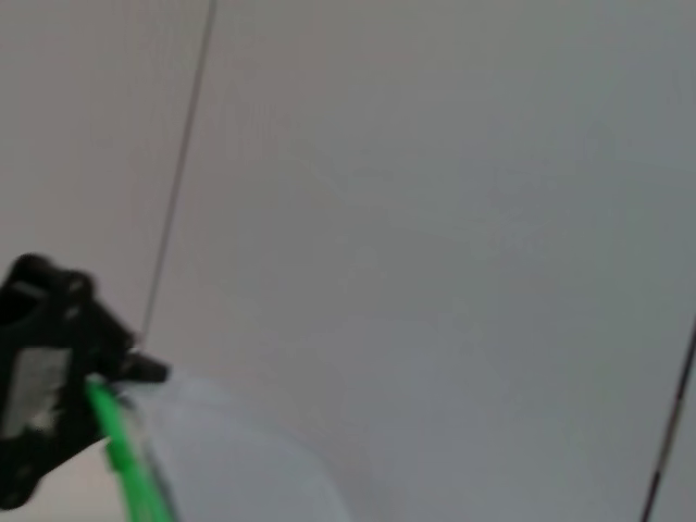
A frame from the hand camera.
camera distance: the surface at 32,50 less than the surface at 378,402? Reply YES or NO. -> NO.
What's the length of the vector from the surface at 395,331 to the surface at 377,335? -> Roughly 1.4 cm in a straight line.
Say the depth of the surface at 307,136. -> The camera is 51.1 cm from the surface at 307,136.
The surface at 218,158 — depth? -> Its depth is about 54.3 cm.
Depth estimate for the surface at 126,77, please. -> Roughly 57.2 cm.
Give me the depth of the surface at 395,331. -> It's about 48.5 cm away.
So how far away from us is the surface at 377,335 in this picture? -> Roughly 49.0 cm.
